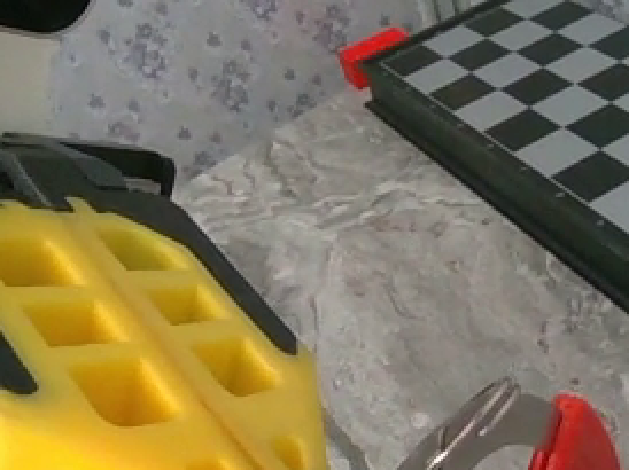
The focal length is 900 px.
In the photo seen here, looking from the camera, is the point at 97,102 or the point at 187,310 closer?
the point at 187,310

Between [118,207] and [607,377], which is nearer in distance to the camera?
[118,207]

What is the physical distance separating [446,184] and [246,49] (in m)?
0.27

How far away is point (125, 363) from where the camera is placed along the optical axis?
10.7 cm

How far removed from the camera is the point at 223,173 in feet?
2.50

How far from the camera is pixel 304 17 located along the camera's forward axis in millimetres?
836

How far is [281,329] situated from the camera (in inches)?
5.19

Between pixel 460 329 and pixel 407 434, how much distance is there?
0.265ft

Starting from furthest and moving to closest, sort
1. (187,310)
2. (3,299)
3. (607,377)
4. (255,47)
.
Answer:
(255,47), (607,377), (187,310), (3,299)

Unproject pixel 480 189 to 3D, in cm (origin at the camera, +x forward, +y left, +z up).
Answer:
(61.7, -11.6, 3.2)

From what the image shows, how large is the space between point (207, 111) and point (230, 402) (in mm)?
725

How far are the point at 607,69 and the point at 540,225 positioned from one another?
0.15 m

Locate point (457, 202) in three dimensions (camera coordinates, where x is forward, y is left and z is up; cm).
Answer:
(62.9, -10.2, 2.3)

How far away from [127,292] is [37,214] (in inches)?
0.72

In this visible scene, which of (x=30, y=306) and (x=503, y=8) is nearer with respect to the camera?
(x=30, y=306)

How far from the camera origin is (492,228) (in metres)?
0.59

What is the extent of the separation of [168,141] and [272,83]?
112 millimetres

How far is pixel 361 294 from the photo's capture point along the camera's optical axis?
0.58 metres

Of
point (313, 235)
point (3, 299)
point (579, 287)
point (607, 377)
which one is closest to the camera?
point (3, 299)

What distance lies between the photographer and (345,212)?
0.66 m

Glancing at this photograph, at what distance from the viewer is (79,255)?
0.398 ft

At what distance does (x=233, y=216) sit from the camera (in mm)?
700

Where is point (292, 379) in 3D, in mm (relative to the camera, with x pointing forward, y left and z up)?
(122, 3, -20)
